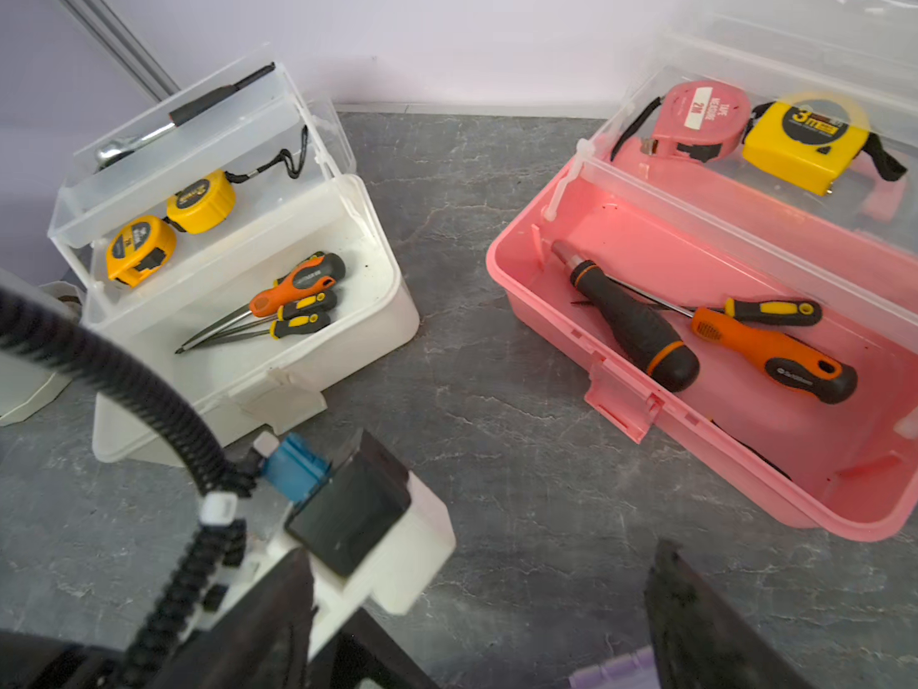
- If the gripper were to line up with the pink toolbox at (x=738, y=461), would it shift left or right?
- The pink toolbox at (x=738, y=461)? right.
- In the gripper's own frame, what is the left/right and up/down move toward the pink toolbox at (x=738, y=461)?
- Move 0.14 meters right and 0.07 meters down.
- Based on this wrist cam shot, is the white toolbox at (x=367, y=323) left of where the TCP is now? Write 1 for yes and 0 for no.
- 1
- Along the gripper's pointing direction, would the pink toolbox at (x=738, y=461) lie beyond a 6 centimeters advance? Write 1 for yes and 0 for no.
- 1
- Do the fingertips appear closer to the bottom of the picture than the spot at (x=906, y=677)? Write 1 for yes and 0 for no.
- 0.
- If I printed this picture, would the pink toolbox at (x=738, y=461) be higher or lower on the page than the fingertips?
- The pink toolbox at (x=738, y=461) is higher in the picture.
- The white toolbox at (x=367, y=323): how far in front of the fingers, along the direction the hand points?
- Approx. 0.24 meters.
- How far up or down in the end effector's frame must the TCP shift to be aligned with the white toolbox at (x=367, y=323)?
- You'd move 0.05 meters down.
